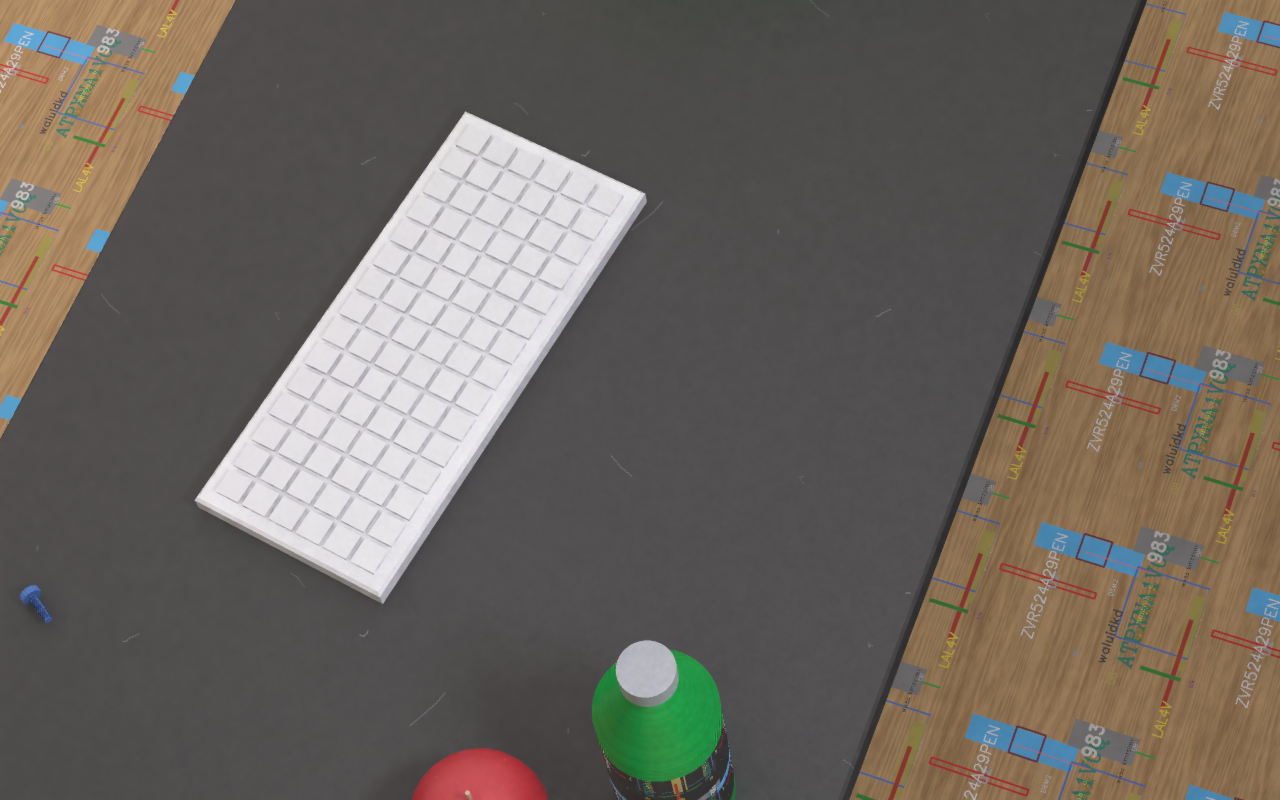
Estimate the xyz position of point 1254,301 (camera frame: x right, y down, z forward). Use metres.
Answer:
(0.533, -0.085, 2.404)

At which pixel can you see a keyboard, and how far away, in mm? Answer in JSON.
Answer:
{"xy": [421, 356], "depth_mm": 1645}

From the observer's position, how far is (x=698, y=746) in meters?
1.397

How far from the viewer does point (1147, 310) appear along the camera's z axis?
2409mm

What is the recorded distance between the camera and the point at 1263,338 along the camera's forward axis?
2.387m

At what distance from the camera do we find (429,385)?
5.366 feet

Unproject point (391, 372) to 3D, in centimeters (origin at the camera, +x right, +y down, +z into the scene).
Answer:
(-14.7, -1.6, 164.0)

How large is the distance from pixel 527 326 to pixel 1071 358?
2.855 ft

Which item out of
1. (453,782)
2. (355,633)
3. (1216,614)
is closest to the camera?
(453,782)

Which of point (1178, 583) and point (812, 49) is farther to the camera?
point (1178, 583)

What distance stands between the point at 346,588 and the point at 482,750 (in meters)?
0.161

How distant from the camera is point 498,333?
164.7 cm

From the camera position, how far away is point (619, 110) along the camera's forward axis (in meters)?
1.727

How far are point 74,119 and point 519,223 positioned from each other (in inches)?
41.25

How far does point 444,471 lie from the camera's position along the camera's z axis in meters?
1.609

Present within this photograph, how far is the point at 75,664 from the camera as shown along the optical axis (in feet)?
5.219

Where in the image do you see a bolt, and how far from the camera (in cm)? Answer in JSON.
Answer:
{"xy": [33, 599], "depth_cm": 160.3}

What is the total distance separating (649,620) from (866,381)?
194 mm
